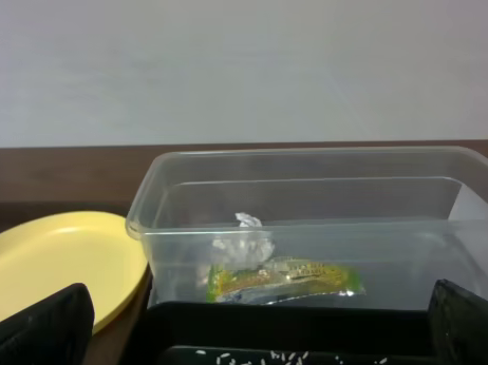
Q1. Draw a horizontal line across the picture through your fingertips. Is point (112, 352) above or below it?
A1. Below.

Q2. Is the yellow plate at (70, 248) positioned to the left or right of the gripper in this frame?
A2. Left.

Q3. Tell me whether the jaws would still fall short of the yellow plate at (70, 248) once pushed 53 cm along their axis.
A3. No.

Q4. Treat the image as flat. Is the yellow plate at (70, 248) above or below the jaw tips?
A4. Above.

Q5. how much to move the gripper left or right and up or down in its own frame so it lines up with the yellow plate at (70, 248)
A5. Left 20.0 cm; down 14.1 cm.

